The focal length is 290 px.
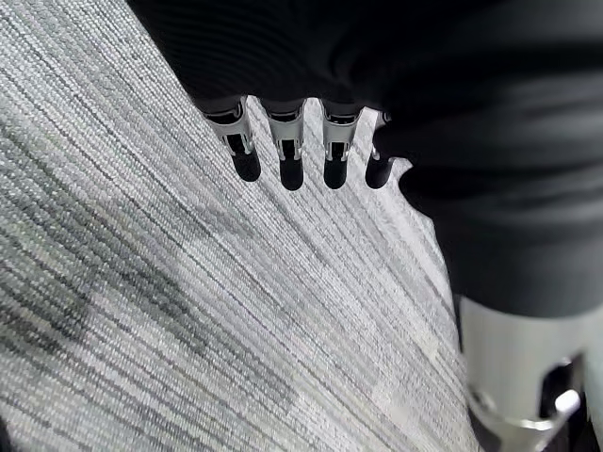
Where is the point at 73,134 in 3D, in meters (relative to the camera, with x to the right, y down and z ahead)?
(-0.179, -0.083, 0.226)

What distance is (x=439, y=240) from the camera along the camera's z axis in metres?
0.064

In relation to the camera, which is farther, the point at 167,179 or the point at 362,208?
the point at 362,208

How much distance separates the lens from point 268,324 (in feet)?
1.045

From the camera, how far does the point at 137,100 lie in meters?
0.262

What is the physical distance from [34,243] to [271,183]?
22.0 cm

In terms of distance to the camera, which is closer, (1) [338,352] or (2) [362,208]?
(1) [338,352]

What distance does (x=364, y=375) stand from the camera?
0.411m

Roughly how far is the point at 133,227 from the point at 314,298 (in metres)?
0.215

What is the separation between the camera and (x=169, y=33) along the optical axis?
69mm

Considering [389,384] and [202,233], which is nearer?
[202,233]

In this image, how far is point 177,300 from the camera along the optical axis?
25.8 centimetres

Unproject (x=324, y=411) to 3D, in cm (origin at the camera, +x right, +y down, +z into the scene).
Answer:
(2.0, 20.1, 35.3)

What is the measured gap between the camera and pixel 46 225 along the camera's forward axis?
0.206 meters

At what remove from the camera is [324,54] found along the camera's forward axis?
63 millimetres

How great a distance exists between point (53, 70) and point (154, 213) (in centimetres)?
12.6

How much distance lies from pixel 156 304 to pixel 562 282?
0.262m

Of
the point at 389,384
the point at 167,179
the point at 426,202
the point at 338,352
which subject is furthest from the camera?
the point at 389,384

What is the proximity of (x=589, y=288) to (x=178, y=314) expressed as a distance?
0.267 meters

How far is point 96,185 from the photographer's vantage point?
230 mm

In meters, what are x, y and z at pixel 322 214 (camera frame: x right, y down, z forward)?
(0.020, -0.039, 0.403)

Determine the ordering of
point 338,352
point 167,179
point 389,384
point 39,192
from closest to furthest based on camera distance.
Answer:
point 39,192 < point 167,179 < point 338,352 < point 389,384

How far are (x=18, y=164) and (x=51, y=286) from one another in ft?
0.286
